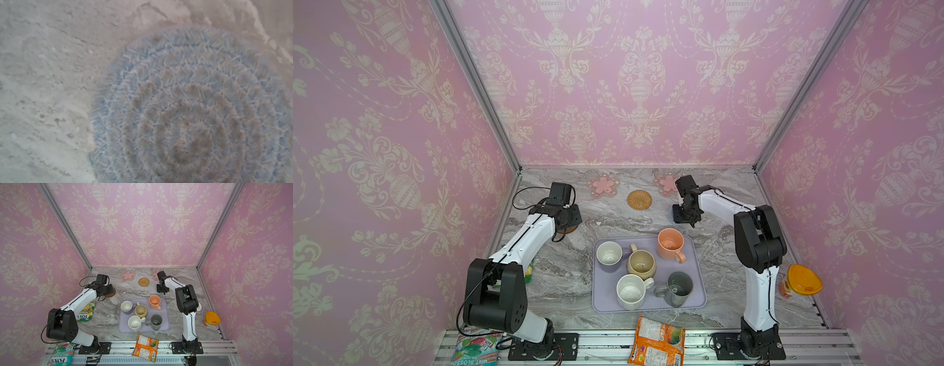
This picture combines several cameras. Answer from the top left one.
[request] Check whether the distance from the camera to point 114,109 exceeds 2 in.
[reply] yes
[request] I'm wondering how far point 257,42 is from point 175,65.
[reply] Estimated: 40 mm.
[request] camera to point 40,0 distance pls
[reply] That's 107 mm.
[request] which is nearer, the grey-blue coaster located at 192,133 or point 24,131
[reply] The grey-blue coaster located at 192,133 is closer to the camera.
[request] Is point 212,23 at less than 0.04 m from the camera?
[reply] no
